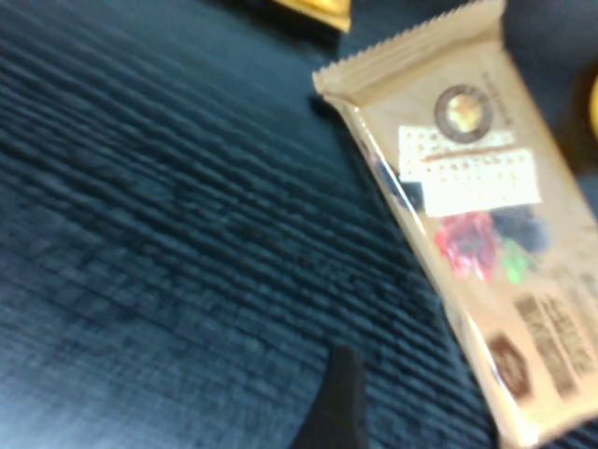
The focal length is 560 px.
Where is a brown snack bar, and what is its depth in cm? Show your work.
Location: (434, 103)
Edges: (405, 33), (578, 423)
Size in pixels = √((578 − 405)² + (423 − 33)²) = 427 px
Actual size ≈ 13.0 cm
Depth = focal length × actual size / size in pixels = 560 × 13.0 / 427 = 17.0 cm
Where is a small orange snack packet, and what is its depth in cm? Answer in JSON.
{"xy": [333, 13], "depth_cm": 17.7}
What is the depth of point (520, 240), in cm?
17.2
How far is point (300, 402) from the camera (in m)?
0.181
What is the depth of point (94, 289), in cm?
17.8
